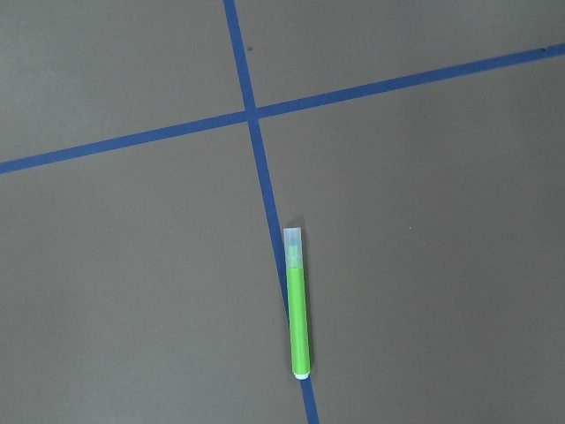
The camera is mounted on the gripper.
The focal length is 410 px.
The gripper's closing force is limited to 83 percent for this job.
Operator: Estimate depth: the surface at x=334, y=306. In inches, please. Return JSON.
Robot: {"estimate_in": 14.9}
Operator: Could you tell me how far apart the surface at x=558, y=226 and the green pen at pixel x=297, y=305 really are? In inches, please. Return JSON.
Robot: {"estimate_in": 9.7}
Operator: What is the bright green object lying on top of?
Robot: It is lying on the grey surface, partly over one of the blue lines.
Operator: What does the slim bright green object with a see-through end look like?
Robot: It looks like a green pen or marker with a translucent cap.
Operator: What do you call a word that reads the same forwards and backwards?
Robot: A palindrome
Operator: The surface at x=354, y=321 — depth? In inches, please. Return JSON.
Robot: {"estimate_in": 14.9}
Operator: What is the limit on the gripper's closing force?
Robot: The gripper's closing force is limited to 83 percent.
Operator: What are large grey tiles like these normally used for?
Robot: They are normally used to cover a floor or another flat surface.
